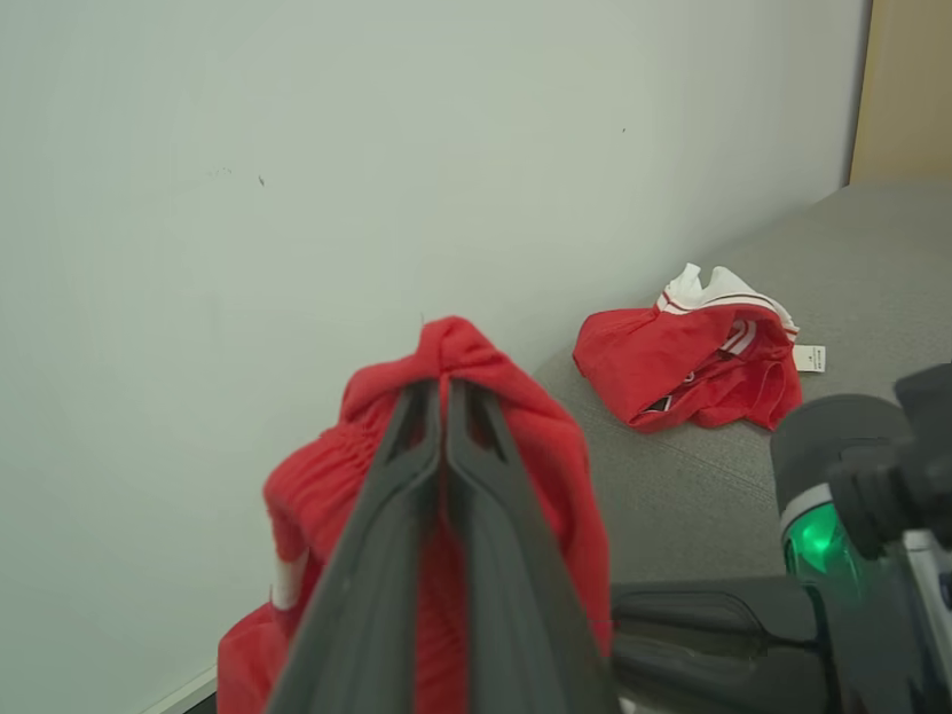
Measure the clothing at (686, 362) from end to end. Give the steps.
True span: about 15.1 cm
Opposite edges: (685, 269), (688, 420)
Apparent span = sqrt((688 - 685)^2 + (420 - 269)^2) = 151 px
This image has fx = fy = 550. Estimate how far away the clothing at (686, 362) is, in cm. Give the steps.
Distance = focal length * true span / apparent span = 550 * 15.1 / 151 = 55.0 cm
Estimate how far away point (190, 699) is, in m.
0.610
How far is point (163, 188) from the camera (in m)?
0.477
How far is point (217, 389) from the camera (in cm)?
55.3
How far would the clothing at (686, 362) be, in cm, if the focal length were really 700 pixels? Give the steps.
Distance = focal length * true span / apparent span = 700 * 15.1 / 151 = 70.0 cm
